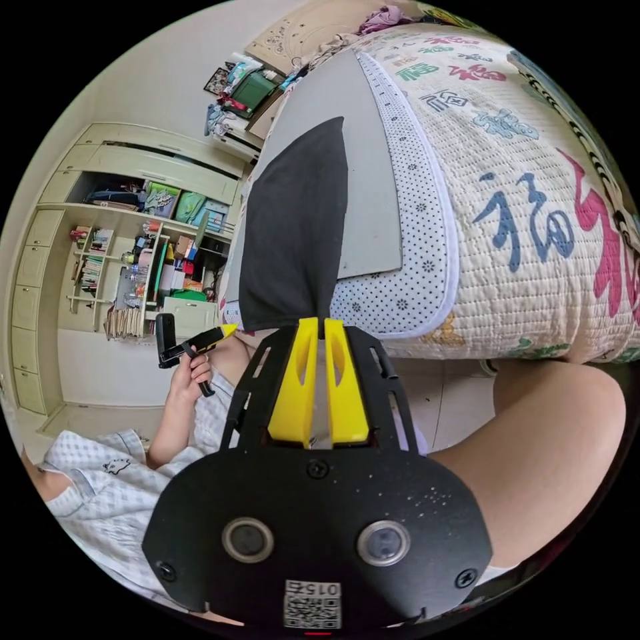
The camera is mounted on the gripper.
Of the point at 194,261 and the point at 275,423, the camera is closer to the point at 275,423.
From the lens, the point at 198,206 is about 2.03 m away.
The vector from the point at 194,261 to the point at 159,267 has a length of 0.50 m.
The picture puts the point at 193,177 at a depth of 1.79 m.
